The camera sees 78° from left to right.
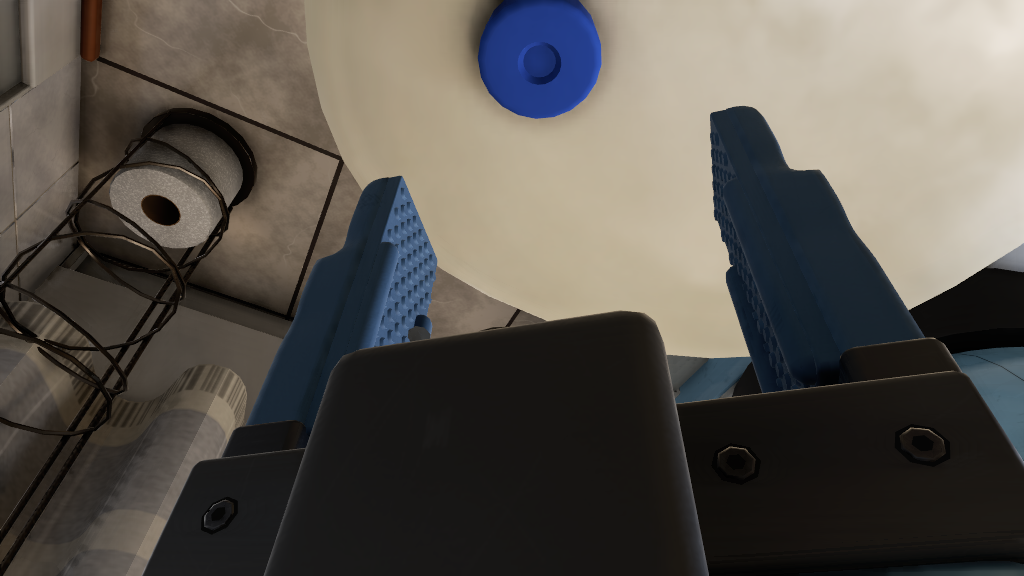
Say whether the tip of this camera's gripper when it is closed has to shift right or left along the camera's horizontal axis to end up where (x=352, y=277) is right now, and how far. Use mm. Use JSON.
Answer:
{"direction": "left", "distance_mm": 43}

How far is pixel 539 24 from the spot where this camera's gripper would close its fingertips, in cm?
9.5

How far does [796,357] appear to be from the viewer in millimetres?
87

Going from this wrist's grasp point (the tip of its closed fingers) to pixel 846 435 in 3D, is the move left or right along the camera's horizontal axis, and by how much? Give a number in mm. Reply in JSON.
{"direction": "right", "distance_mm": 23}

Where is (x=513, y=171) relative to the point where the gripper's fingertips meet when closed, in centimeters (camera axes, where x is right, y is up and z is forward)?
(-1.1, 2.8, 12.3)

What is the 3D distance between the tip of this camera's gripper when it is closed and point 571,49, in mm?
95

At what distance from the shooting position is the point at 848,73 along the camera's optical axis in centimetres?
24.5

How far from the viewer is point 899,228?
293 mm

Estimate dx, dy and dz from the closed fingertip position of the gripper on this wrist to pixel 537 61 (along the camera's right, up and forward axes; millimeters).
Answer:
(-3, 60, 76)

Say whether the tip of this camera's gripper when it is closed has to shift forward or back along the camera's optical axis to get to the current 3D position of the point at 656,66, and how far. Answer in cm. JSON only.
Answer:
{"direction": "forward", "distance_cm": 8.9}

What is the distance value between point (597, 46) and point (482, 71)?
0.140 feet

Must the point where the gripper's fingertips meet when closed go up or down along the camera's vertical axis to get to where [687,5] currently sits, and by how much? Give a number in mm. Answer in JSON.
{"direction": "up", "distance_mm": 79}

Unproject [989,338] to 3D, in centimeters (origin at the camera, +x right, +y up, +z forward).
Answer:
(40.7, -4.3, 54.0)

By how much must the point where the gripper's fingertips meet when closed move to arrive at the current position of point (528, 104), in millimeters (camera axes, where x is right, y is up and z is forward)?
(-6, 47, 85)

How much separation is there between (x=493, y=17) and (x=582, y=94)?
43mm

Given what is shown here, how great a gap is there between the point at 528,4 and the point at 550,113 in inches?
1.61

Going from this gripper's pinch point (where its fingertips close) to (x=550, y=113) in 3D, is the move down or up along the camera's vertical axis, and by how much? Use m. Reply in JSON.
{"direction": "up", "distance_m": 0.044}

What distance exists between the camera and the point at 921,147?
0.867 ft

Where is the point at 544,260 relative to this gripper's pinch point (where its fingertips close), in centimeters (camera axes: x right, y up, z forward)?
(0.4, -1.0, 15.8)

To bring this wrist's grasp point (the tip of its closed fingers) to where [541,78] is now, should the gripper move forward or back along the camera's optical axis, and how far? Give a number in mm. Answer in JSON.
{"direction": "forward", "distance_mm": 80}
